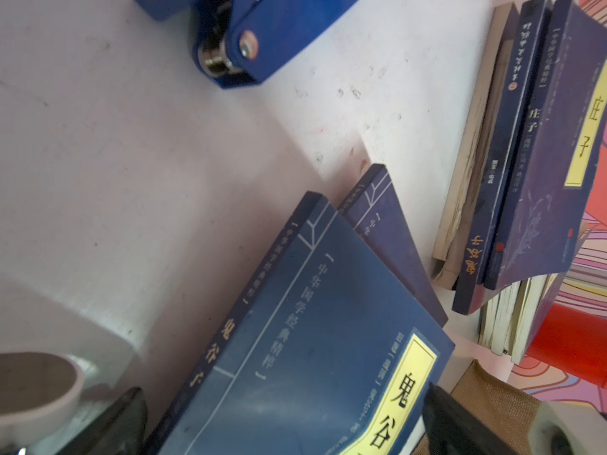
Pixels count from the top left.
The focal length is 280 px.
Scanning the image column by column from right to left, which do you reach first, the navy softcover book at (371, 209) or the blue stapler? The navy softcover book
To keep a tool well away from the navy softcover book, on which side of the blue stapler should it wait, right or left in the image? Left
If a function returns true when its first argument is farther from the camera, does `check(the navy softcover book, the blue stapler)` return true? Yes
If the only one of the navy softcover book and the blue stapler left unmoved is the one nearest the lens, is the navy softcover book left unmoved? No
